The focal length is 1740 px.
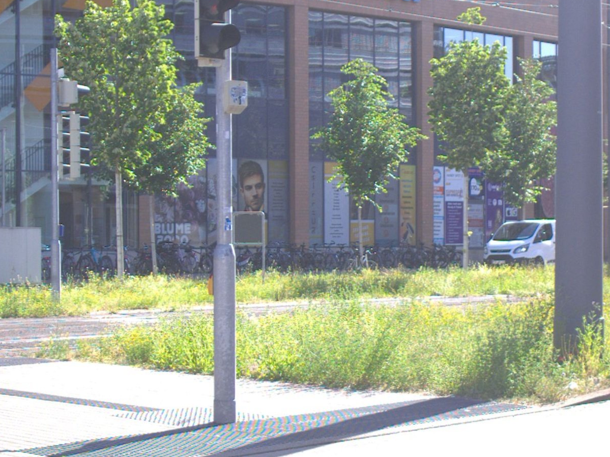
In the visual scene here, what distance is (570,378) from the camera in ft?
49.3

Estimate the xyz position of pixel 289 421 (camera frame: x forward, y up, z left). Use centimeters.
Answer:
(1271, -140, 12)

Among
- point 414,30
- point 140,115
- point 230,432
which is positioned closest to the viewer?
point 230,432

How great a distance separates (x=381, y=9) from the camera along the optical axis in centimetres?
7206

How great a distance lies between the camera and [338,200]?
70921mm

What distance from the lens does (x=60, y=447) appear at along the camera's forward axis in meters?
11.3

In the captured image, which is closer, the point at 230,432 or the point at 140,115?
the point at 230,432

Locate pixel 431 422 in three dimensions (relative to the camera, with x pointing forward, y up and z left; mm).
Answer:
(12922, -1428, -933)

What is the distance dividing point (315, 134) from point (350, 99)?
10.7 m

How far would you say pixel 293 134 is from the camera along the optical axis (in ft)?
226

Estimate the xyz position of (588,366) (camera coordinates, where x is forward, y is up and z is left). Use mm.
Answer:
(15344, -1203, -2485)

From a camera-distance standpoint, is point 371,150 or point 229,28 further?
point 371,150

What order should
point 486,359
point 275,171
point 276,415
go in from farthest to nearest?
point 275,171, point 486,359, point 276,415

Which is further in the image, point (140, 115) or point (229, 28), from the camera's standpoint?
point (140, 115)

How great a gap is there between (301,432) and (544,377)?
3192 millimetres

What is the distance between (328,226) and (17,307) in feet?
138

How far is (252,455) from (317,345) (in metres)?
4.47

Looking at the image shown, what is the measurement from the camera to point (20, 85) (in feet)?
193

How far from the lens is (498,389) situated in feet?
48.3

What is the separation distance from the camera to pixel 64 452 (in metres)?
10.9

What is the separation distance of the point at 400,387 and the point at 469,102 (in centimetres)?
2825

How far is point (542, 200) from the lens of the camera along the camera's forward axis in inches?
2617

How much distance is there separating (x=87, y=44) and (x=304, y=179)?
34957mm
